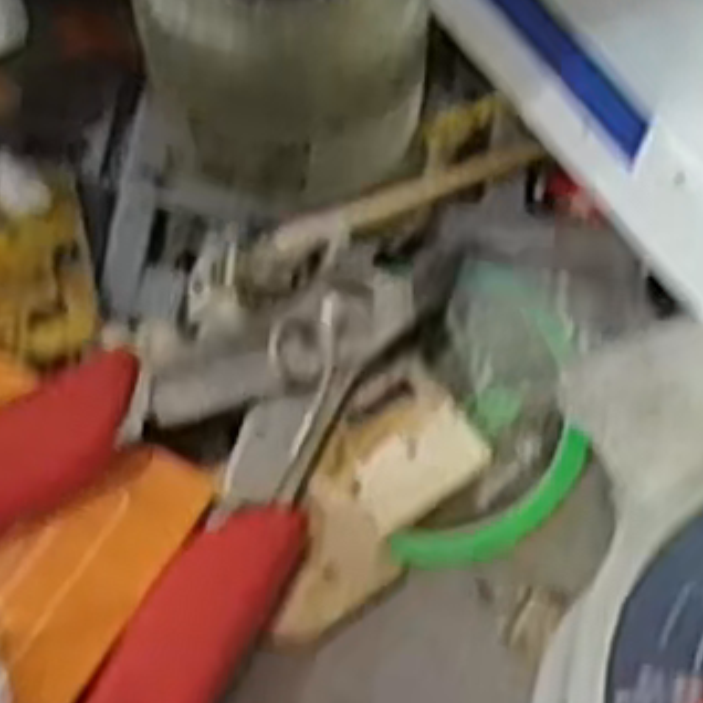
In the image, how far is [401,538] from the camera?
0.600 ft

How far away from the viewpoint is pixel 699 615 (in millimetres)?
149

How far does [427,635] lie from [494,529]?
0.015m

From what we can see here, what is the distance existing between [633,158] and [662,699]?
6.6 centimetres

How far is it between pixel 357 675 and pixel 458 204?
0.196 feet

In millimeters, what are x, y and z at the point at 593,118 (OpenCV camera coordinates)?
(28, -27, 185)

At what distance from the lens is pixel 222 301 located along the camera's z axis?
0.637ft

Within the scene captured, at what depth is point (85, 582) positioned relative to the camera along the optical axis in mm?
178

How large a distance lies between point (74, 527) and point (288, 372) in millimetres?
30

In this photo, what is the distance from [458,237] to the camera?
0.644 feet

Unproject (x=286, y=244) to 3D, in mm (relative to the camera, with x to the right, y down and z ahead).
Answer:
(-8, -13, 192)

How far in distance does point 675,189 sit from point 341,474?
0.167 ft

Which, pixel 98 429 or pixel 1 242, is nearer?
pixel 98 429

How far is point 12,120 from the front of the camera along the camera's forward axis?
208 millimetres

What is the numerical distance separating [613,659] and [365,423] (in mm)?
52

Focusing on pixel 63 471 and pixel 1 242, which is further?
pixel 1 242

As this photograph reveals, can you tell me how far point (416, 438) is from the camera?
188mm

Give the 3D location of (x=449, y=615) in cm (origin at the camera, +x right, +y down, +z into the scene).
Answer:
(1.1, 3.0, 18.2)

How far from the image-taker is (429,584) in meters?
0.183

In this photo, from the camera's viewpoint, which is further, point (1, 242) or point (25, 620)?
point (1, 242)

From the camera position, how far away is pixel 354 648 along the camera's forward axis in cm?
18.0
